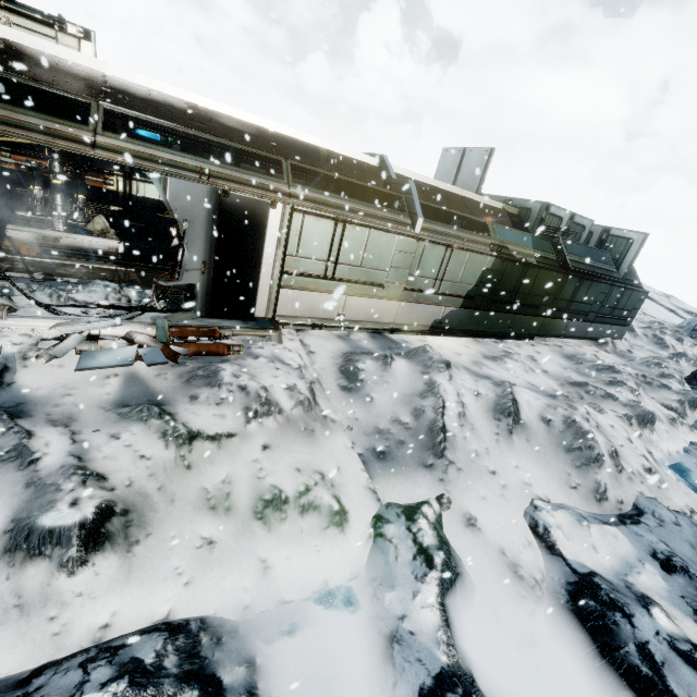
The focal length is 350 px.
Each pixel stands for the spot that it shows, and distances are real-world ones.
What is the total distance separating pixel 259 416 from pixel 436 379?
4.18 m

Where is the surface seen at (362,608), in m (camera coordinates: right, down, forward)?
(0.16, 3.14, 4.21)

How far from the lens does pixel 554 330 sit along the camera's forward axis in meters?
14.5

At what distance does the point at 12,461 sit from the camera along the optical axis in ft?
12.4

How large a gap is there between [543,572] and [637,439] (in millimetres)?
5644

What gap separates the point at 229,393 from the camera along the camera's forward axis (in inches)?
212

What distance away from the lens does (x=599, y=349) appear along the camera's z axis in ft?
53.0

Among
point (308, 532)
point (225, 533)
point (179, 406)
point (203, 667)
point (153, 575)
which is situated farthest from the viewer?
point (179, 406)

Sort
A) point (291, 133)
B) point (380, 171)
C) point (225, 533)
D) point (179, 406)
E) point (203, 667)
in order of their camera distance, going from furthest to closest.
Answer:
point (380, 171)
point (291, 133)
point (179, 406)
point (225, 533)
point (203, 667)

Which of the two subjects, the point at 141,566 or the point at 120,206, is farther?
the point at 120,206

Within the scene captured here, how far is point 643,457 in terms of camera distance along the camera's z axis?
26.6 ft

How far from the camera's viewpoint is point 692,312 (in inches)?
1591

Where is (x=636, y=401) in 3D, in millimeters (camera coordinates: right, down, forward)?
(8459, 1551, 10234)

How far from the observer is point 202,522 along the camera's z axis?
4.18m

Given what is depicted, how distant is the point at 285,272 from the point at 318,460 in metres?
4.56

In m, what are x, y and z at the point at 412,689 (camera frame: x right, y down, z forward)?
(0.63, 3.37, 3.44)

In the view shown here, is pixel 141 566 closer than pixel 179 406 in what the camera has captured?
Yes

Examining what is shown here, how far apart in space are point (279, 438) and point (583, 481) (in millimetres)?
6178

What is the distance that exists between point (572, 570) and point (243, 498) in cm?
494

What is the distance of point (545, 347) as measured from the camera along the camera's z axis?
44.9 feet

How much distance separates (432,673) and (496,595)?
167cm

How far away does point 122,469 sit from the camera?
161 inches

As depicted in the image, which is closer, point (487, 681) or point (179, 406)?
point (487, 681)
